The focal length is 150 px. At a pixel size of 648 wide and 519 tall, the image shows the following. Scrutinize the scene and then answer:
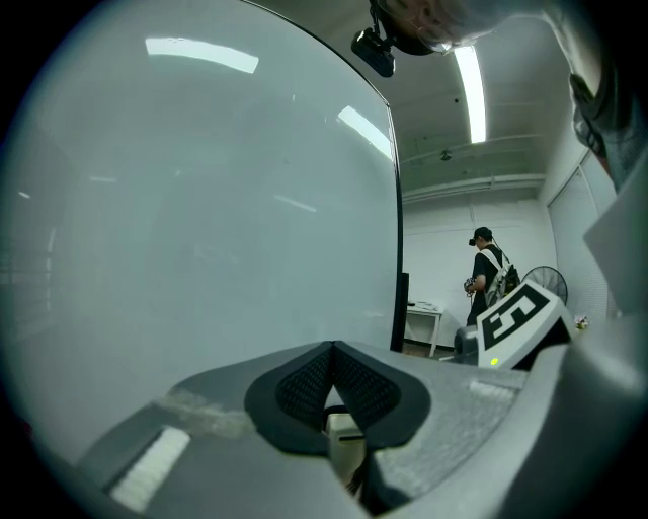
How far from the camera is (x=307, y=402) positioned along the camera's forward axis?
0.226 feet

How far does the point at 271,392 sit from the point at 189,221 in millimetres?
124

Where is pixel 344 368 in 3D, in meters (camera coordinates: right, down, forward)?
(0.011, 0.066, 0.083)

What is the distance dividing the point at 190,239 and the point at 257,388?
0.110 m

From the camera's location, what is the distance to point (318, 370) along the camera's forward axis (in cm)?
8.0

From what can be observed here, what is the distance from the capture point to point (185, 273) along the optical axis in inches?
3.56

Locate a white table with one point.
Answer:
(424, 312)

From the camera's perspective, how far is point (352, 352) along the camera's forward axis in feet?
0.275

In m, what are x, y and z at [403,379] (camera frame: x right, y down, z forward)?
(0.033, 0.051, 0.052)

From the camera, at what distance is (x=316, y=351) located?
86 millimetres

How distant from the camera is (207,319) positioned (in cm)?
9.9

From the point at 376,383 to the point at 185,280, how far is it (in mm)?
139

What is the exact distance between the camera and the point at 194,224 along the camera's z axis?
94 mm

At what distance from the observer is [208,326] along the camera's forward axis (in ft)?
0.323

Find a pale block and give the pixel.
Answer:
(342, 433)
